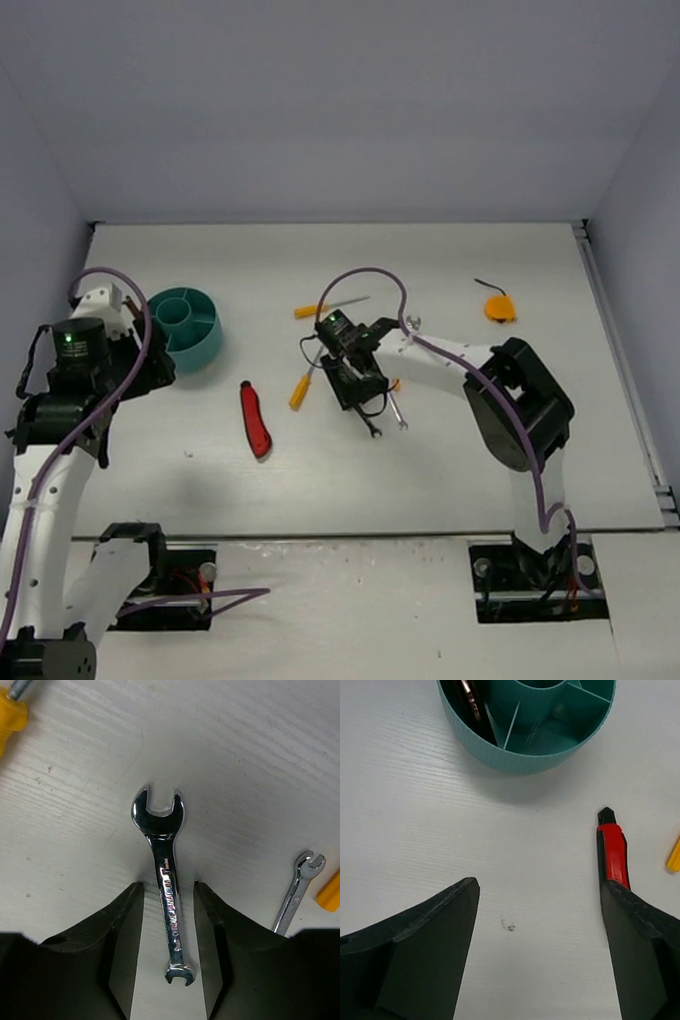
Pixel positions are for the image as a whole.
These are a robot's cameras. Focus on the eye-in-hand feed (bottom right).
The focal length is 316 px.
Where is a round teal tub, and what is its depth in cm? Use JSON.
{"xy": [456, 718], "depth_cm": 23.9}
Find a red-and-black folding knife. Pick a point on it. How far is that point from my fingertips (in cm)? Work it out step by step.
Where the fingertips would meet: pixel (540, 885), depth ≈ 14.9 cm
Red-and-black folding knife: pixel (613, 848), depth ≈ 34.7 cm
Forward = object depth − fingertip depth = 34.7 − 14.9 = 19.8 cm
Right of the fingertips ≈ 7.3 cm
Down from the fingertips ≈ -1.8 cm
Total distance = √(forward² + right² + down²) = √(19.8² + 7.3² + (-1.8)²) = 21.2 cm
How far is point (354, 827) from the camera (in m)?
0.302
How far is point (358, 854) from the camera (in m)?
0.303
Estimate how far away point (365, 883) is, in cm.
30.4
